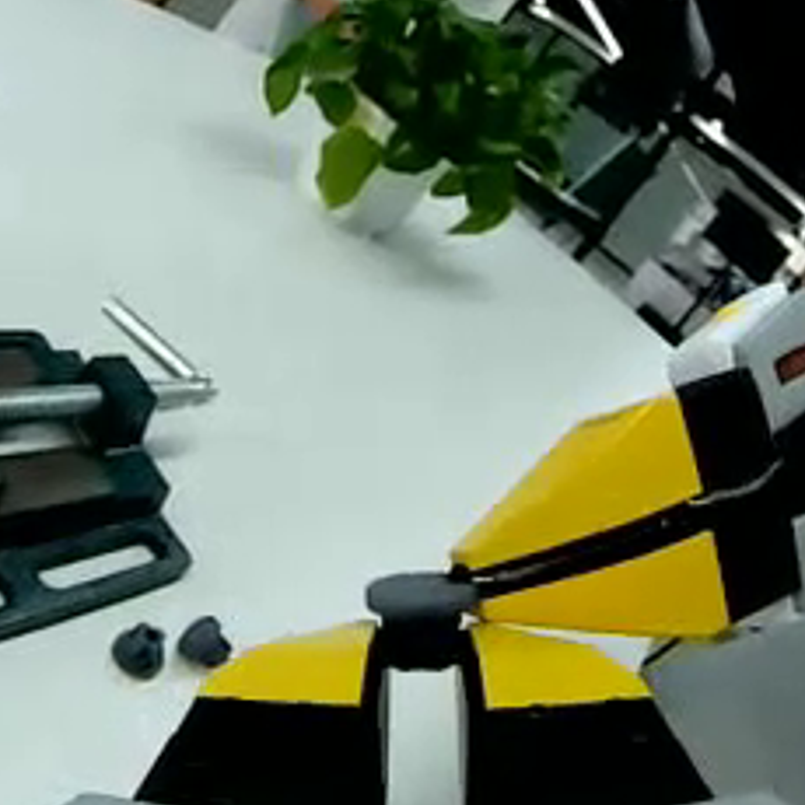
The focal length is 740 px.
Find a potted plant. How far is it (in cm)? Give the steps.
Position in the image: (439, 99)
Edge pixels: (306, 36), (517, 180)
Apparent span = √((517 - 306)² + (180 - 36)²) = 255 px
Physical span ≈ 29.1 cm
Distance from the camera = focal length · physical span / apparent span = 740 · 29.1 / 255 = 84.4 cm
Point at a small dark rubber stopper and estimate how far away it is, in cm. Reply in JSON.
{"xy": [138, 649], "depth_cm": 21.6}
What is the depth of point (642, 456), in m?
0.130
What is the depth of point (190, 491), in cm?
31.8
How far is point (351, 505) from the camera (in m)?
0.393
